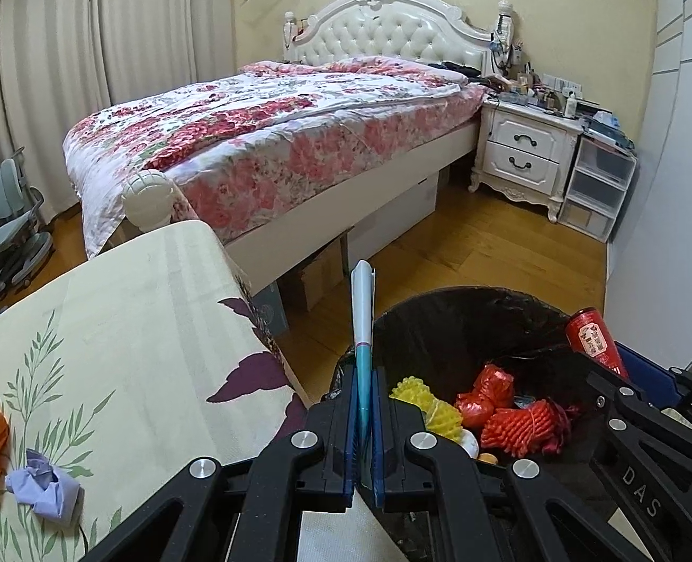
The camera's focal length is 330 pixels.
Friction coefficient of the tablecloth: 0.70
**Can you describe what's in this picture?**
A black gripper holds a slim white and teal item by a bin lined with a black bag, with a cloth-covered table on the left and a flowered bed and white nightstand behind.

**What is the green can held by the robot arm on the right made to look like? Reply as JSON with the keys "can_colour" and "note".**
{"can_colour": "red", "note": "The can on the right is red, not green, and it is by the rim of the bin rather than held by an arm."}

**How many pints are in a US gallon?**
There are 8 pints in a US gallon.

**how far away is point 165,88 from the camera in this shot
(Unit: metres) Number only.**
2.132

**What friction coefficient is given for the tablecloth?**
The tablecloth's friction coefficient is given as 0.70.

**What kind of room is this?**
A bedroom with a wooden floor

